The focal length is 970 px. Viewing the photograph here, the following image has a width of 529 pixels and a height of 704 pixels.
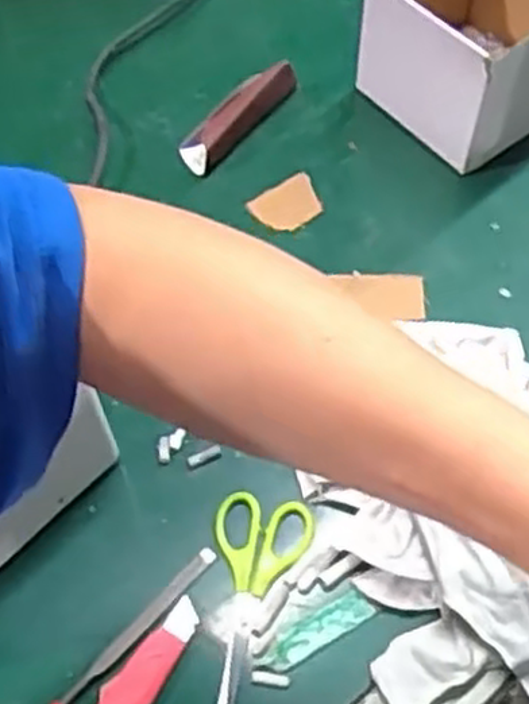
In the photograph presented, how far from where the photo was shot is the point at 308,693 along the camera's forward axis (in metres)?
0.546

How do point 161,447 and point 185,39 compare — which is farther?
point 185,39

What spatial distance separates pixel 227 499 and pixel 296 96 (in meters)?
0.359

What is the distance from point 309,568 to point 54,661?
6.31 inches

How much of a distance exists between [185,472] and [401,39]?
1.174ft

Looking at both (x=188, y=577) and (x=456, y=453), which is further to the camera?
(x=188, y=577)

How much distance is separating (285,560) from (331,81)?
0.435 meters

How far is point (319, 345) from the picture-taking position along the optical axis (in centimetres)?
27.9

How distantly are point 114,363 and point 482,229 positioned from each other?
0.470 metres

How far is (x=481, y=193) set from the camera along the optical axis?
0.738 meters

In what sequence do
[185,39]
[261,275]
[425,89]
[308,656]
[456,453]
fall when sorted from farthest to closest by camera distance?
1. [185,39]
2. [425,89]
3. [308,656]
4. [261,275]
5. [456,453]

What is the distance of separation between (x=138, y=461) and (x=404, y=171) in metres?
0.306

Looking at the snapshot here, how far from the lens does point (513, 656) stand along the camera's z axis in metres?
0.532

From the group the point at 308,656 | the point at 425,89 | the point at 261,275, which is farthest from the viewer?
the point at 425,89

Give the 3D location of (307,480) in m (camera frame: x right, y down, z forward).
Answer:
(0.027, 0.081, 0.605)

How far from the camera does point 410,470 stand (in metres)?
0.268

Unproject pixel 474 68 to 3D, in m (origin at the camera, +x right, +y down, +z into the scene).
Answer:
(0.143, -0.194, 0.663)

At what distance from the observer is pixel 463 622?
54.2 centimetres

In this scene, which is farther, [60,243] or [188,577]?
[188,577]

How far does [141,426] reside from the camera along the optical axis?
64.0cm

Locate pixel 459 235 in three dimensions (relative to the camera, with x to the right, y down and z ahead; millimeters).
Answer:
(142, -85, 709)

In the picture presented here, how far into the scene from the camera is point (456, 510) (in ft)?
0.873

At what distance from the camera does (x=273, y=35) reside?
0.861m
